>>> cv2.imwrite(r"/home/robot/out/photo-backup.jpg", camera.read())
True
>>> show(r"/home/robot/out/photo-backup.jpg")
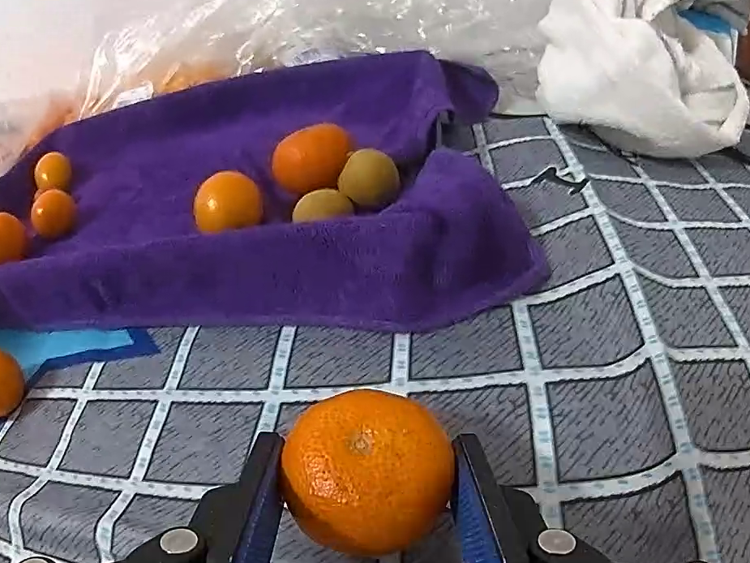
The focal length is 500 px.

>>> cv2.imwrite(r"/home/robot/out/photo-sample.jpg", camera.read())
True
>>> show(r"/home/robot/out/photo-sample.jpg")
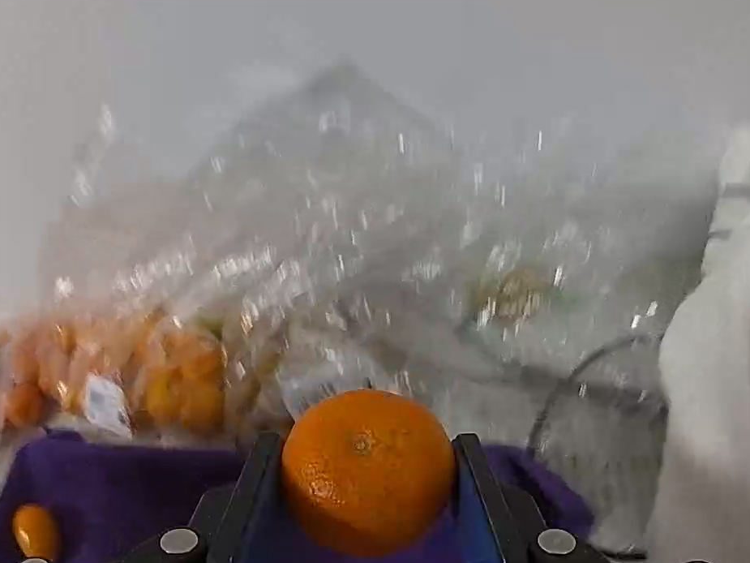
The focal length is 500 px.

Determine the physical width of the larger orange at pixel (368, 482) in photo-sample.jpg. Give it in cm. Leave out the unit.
3.7
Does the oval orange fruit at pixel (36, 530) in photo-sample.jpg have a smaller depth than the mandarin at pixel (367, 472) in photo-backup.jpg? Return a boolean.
False
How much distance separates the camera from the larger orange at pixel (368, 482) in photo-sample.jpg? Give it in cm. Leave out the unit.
9.7
